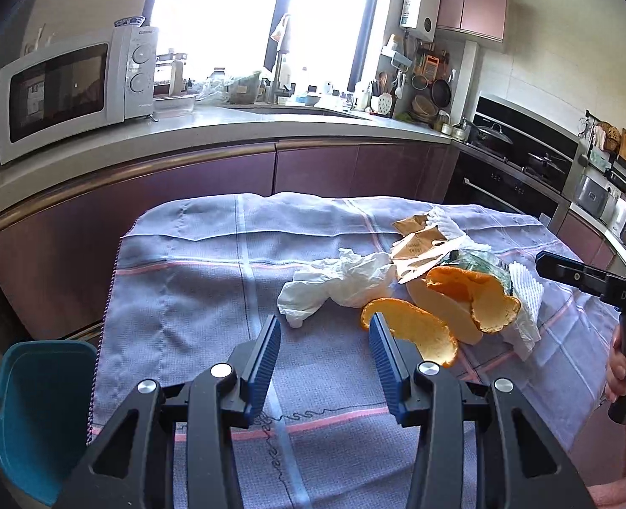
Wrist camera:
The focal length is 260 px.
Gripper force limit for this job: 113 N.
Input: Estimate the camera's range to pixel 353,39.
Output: ~125.8 centimetres
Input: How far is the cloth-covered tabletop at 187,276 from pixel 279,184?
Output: ~47.3 centimetres
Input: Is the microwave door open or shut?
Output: Shut.
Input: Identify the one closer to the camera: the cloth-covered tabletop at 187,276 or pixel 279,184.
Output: The cloth-covered tabletop at 187,276
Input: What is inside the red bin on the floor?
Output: The bin on the floor is teal, not red, and no contents can be seen in it.
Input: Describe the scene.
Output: A black two-jawed gripper reaches toward a cloth-covered surface in a kitchen, where orange peel, crumpled white tissue and brown paper scraps lie in a pile. A bin stands to the left, and a second black tool is held by a hand at the right edge. Behind are a curved counter with a microwave, a sink by the window and a stove with pans.
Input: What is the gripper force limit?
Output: The gripper force limit is 113 N.
